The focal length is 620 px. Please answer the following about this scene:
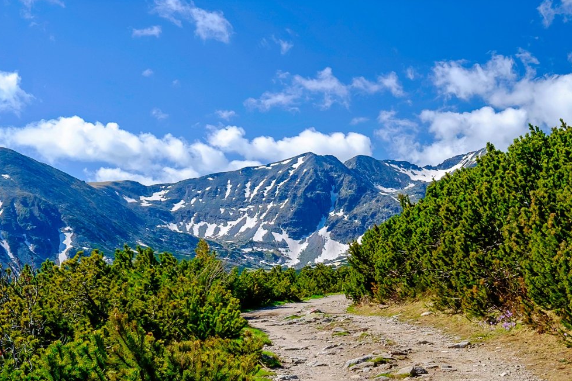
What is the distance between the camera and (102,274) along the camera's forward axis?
24.2 m

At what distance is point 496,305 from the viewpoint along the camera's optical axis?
90.2 feet

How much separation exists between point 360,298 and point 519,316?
25520 mm

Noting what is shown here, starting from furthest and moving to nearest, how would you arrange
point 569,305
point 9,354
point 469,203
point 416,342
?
point 469,203 → point 416,342 → point 569,305 → point 9,354

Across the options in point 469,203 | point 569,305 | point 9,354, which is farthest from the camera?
point 469,203

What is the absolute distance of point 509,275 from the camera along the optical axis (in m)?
25.3

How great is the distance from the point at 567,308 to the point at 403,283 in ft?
77.7

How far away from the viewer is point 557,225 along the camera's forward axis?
1920 centimetres

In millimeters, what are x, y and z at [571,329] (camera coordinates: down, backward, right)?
(4569, -19029, 9301)

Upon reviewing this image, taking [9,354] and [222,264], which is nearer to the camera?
[9,354]

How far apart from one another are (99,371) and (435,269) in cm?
2685

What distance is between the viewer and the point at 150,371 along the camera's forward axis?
969 centimetres

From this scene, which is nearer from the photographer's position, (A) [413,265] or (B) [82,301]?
(B) [82,301]

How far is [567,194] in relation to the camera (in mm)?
18932

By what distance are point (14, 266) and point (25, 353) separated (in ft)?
33.1

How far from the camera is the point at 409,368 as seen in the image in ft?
60.5

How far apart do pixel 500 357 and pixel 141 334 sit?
14.3 m

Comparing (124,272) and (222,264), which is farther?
(222,264)

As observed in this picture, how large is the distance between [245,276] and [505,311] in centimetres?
3344

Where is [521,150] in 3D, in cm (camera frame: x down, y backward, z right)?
(-193, -2845, 1122)

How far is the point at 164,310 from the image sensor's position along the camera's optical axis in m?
18.3

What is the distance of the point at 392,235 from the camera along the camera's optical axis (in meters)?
43.8

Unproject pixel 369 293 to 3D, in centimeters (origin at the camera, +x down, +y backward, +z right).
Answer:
(797, -4747, 652)
